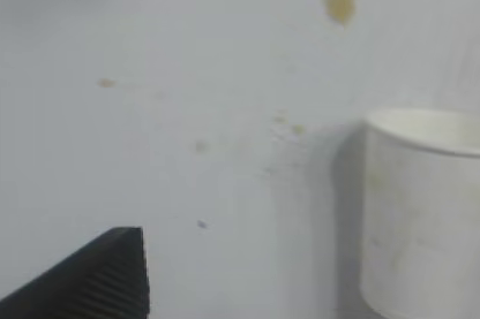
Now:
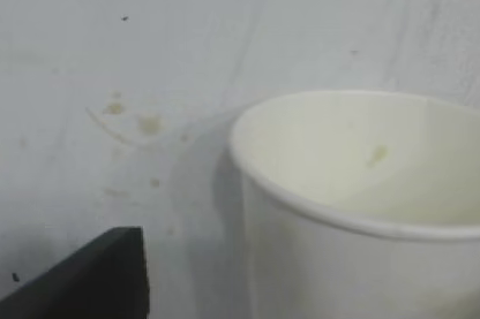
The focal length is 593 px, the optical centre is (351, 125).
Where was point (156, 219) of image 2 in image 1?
[292, 188]
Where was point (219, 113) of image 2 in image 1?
[337, 123]
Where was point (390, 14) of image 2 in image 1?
[435, 68]
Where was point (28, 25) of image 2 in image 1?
[237, 71]
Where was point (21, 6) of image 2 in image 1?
[235, 60]
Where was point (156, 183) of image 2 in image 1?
[297, 165]
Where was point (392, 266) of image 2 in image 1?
[455, 169]
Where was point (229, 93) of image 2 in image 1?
[344, 111]
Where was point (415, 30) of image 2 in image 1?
[449, 77]
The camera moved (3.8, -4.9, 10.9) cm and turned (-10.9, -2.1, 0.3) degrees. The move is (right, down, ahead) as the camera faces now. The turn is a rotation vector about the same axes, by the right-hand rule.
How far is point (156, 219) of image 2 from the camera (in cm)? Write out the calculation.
Same point in image 1: (292, 188)
Lens distortion: small
With the camera's turn undone = (292, 188) rotated by (10.9, 2.1, -0.3) degrees = (314, 75)
Shift in x = 314 - 156 = 158 px
Pixels from centre = 314 - 351 = -37 px
Depth = (focal length * move right - pixels from centre * move ahead) / shift = (593 * 3.8 - (-37) * 10.9) / 158 = (2253.4 - (-403.3)) / 158 = 2656.7 / 158 = 16.8 cm
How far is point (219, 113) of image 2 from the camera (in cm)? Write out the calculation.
Same point in image 1: (337, 123)
Lens distortion: small
With the camera's turn undone = (337, 123) rotated by (10.9, 2.1, -0.3) degrees = (358, 9)
Shift in x = 358 - 219 = 139 px
Pixels from centre = 358 - 351 = 7 px
Depth = (focal length * move right - pixels from centre * move ahead) / shift = (593 * 3.8 - 7 * 10.9) / 139 = (2253.4 - 76.3) / 139 = 2177.1 / 139 = 15.7 cm
